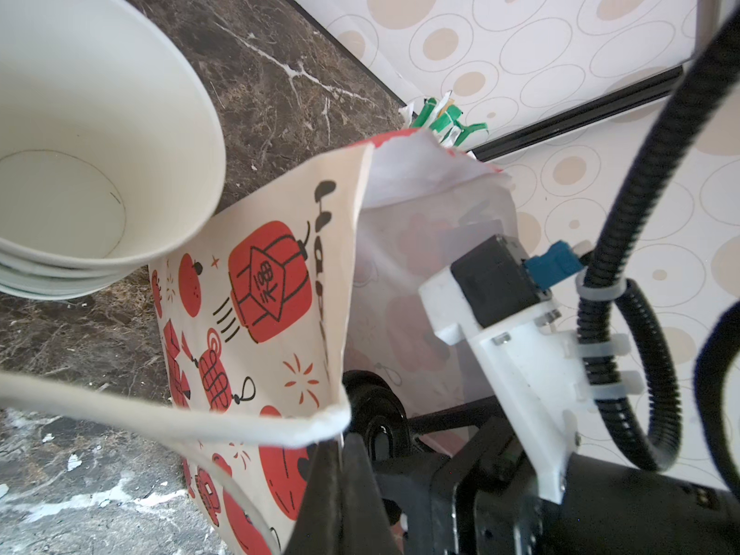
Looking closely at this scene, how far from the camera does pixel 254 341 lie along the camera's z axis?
137mm

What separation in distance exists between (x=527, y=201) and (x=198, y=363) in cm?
76.7

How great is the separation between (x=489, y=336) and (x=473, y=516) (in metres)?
0.062

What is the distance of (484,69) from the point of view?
59.9 centimetres

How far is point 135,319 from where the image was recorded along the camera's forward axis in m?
0.247

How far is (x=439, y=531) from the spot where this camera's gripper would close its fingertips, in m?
0.048

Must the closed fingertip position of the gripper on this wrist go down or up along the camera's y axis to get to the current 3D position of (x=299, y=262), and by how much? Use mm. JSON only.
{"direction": "up", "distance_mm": 56}

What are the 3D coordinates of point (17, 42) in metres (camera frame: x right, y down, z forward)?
(-0.120, -0.075, 0.094)

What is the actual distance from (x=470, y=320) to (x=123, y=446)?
0.928 ft

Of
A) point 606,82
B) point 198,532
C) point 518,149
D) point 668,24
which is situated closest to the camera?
point 198,532

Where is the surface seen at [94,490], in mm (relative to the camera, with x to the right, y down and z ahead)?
(-211, 153, 216)

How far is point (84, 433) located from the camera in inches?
8.46

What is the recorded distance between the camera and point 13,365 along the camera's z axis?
7.45 inches

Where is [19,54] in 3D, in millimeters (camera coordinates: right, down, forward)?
(-124, -75, 97)

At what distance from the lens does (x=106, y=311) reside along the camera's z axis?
23.2cm

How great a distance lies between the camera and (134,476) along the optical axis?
0.776 feet

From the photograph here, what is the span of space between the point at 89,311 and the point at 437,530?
27.5 centimetres

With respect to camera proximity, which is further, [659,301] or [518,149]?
[518,149]

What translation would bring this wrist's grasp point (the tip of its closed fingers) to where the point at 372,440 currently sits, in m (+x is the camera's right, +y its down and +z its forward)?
(0.011, 0.042, 0.095)

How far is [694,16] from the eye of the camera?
0.523 metres

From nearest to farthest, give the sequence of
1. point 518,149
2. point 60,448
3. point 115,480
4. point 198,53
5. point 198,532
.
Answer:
point 60,448 < point 115,480 < point 198,532 < point 198,53 < point 518,149

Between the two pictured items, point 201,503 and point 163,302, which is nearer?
point 163,302

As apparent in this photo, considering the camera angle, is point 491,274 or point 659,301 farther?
point 659,301

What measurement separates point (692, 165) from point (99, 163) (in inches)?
32.84

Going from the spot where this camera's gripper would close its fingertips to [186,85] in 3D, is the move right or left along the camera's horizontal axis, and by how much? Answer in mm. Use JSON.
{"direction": "left", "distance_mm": 64}

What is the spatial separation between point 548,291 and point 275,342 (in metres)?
0.119

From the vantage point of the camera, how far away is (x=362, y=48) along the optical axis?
53.9cm
